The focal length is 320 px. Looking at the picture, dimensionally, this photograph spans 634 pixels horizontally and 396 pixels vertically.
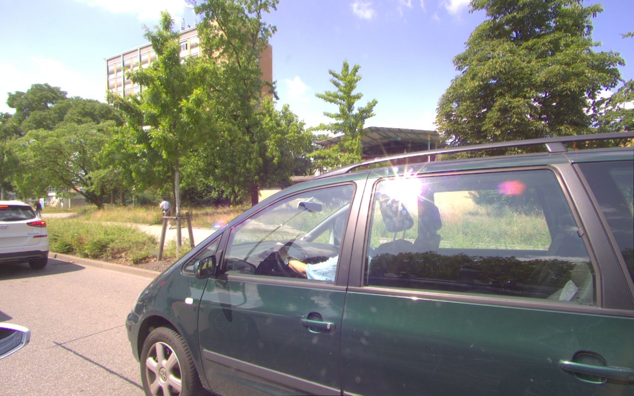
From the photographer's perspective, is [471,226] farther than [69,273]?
No

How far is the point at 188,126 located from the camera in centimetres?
713

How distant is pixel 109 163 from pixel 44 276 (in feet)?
40.2

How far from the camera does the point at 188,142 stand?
8.12 m

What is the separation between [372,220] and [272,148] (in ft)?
58.2

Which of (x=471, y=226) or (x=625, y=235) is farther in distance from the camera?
(x=471, y=226)

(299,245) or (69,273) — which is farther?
(69,273)

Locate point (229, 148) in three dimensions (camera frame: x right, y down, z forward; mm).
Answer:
(-5250, -3225, 19337)

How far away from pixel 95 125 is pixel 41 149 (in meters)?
5.23

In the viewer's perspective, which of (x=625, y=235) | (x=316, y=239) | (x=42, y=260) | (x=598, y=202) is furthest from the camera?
(x=42, y=260)

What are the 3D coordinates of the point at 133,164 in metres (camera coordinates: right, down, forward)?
(-10.26, -2.13, 18.15)

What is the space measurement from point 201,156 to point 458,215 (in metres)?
20.6

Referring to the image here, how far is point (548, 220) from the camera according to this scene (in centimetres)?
152

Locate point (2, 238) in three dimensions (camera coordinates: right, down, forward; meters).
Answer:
(-6.76, 0.71, 6.96)

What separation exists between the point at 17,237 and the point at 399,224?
8944 mm

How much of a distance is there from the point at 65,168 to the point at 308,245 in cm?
3237

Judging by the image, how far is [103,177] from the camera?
26149 mm

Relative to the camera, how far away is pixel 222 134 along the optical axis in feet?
28.3

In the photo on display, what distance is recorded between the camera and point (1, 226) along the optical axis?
6.90 m

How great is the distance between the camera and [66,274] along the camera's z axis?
283 inches

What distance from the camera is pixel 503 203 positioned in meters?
1.46

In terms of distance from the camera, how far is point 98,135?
27.2 m

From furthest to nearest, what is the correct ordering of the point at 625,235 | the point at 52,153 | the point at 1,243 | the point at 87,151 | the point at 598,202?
1. the point at 87,151
2. the point at 52,153
3. the point at 1,243
4. the point at 598,202
5. the point at 625,235
